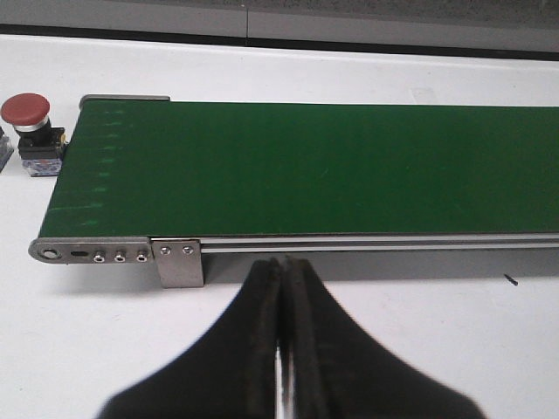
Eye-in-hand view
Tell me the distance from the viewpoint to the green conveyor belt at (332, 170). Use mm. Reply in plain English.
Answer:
The green conveyor belt at (332, 170) has a depth from the camera of 357mm.
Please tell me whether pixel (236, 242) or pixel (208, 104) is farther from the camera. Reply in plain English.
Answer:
Seen from the camera, of pixel (236, 242) and pixel (208, 104) the further one is pixel (208, 104).
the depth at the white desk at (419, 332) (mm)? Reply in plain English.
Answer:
The photo places the white desk at (419, 332) at a depth of 347mm.
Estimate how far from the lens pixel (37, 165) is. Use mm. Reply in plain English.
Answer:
The z-distance from the camera to pixel (37, 165) is 406mm.
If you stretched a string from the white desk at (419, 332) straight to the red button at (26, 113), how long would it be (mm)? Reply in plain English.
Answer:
The straight-line distance between the white desk at (419, 332) and the red button at (26, 113) is 373mm.
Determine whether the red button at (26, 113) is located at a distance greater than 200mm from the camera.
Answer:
Yes
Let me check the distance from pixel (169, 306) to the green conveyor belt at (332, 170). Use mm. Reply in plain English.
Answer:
The direct distance between pixel (169, 306) and the green conveyor belt at (332, 170) works out to 172mm.
